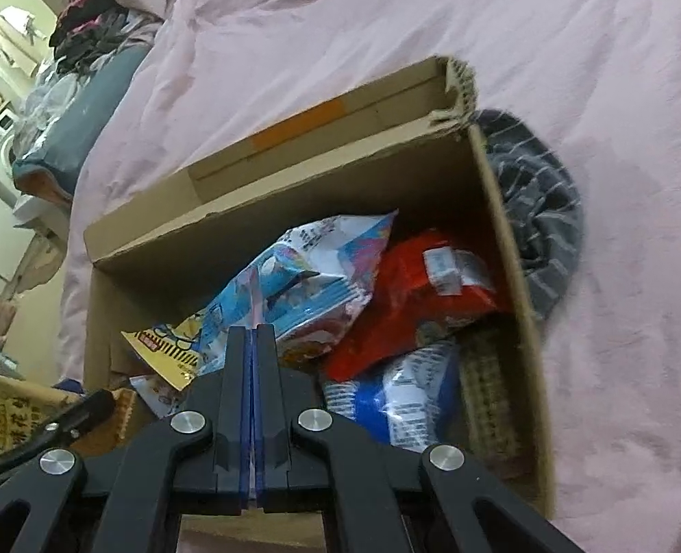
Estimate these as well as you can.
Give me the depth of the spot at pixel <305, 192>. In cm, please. 22.6 cm.
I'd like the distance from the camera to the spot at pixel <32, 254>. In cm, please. 216.7 cm.
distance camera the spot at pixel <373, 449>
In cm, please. 7.6 cm.
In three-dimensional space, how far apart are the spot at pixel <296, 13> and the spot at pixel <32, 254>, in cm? 238.5 cm.
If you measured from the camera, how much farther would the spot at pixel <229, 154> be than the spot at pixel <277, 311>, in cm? 21.4 cm.
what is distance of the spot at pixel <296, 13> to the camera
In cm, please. 75.7 cm.
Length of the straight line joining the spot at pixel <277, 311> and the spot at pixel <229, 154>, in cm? 27.0 cm.
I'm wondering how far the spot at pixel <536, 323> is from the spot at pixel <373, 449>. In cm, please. 22.0 cm.
